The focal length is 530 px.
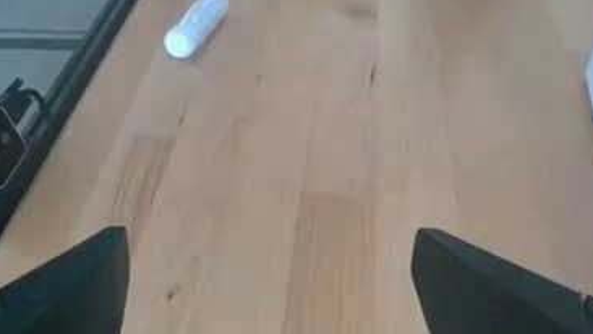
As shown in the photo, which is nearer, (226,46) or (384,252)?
(384,252)

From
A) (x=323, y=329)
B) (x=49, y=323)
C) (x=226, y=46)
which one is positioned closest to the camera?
(x=49, y=323)

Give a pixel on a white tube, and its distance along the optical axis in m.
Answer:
(198, 20), 0.445 m

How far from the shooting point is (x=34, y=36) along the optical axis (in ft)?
6.24

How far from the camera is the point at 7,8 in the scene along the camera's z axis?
2060 mm

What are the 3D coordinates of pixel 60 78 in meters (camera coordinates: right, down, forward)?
(-0.198, -0.074, 0.420)

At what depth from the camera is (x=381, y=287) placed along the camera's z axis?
0.29 meters

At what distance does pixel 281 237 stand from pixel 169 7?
0.972ft

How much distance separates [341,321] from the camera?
0.906ft

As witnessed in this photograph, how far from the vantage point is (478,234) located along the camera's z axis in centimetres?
31.5

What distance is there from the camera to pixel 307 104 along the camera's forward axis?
1.303ft

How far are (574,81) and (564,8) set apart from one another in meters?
0.10

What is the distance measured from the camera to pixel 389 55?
43.7 cm

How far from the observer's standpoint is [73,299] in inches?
2.87

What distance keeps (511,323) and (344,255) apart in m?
0.23

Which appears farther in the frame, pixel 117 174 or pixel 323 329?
pixel 117 174

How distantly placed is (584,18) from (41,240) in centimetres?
45.7

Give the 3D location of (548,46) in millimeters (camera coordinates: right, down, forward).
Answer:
(196, -95, 441)
